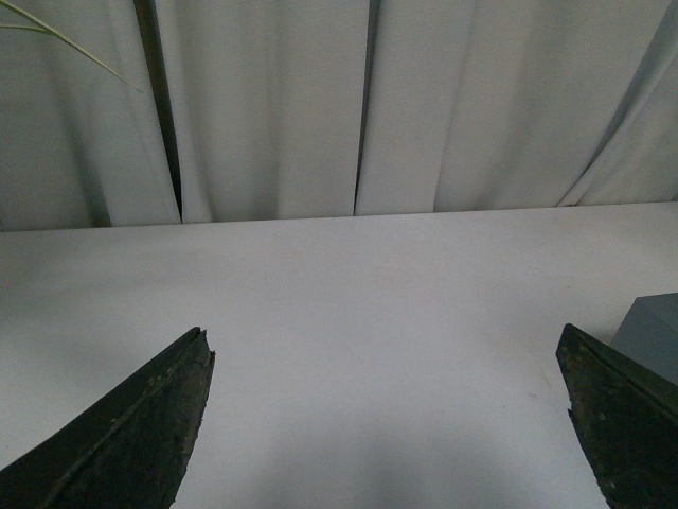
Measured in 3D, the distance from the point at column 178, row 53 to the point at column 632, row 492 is 0.448 metres.
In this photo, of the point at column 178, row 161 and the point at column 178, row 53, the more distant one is the point at column 178, row 161.
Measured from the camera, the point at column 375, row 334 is 0.382 metres away.
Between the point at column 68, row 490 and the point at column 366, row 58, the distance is 0.441 metres.
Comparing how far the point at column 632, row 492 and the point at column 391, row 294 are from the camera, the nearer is the point at column 632, row 492.
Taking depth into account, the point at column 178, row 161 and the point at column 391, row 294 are 0.277 metres apart.
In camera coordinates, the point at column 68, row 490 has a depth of 0.056 metres.
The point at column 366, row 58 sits 0.425 metres from the camera.
